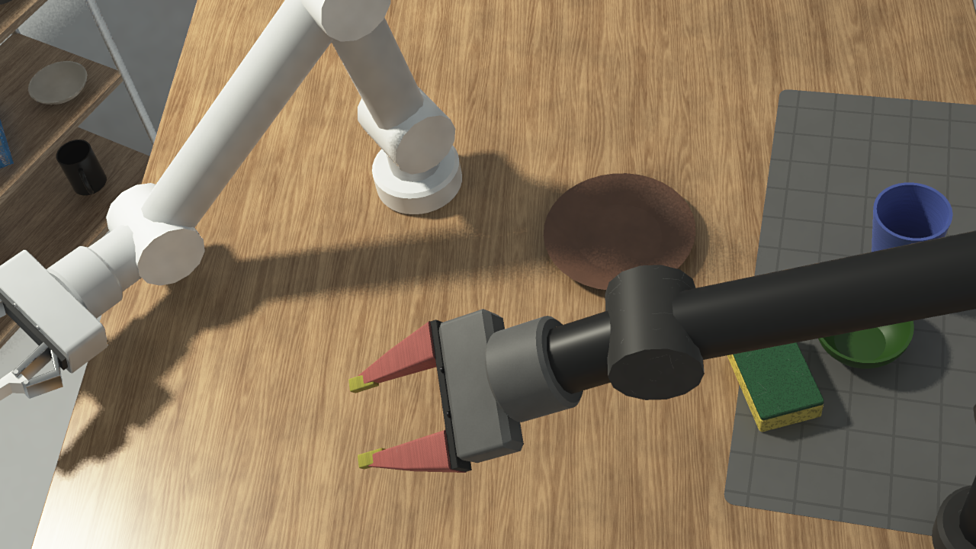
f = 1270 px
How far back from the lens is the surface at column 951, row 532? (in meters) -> 1.08m.
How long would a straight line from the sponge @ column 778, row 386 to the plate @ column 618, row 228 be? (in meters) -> 0.27m.
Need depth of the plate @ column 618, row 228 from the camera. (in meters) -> 1.36m.
